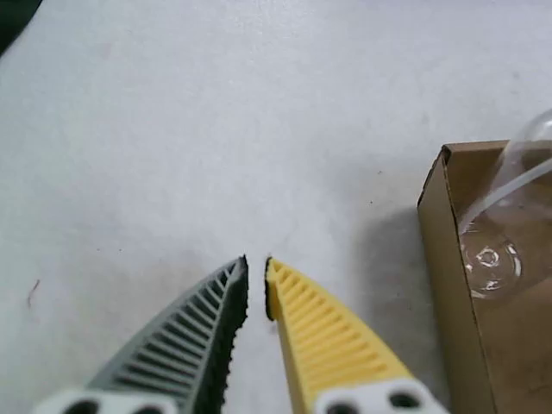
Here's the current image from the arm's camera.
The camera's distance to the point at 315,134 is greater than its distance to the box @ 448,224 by 8 cm.
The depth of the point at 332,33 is 29 cm.
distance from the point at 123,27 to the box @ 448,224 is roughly 29 cm
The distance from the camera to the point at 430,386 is 17 cm.
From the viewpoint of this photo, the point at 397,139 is 24 cm away.
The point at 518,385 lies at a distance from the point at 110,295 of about 19 cm.
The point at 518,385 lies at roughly 16 cm from the camera.
